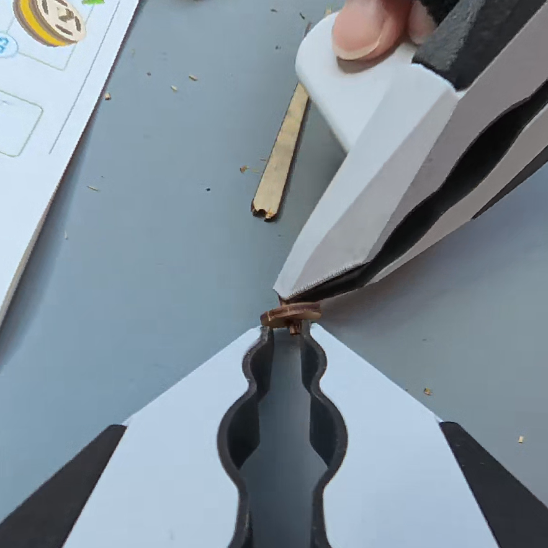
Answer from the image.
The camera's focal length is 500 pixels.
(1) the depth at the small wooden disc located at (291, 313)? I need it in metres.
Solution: 0.145 metres
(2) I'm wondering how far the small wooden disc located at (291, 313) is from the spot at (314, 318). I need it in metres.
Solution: 0.008 metres
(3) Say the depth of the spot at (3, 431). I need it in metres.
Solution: 0.122 metres
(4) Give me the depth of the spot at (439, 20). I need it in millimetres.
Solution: 128 millimetres
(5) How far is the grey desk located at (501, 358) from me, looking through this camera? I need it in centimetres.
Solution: 18.3 centimetres
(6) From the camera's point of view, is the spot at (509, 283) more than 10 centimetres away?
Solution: yes
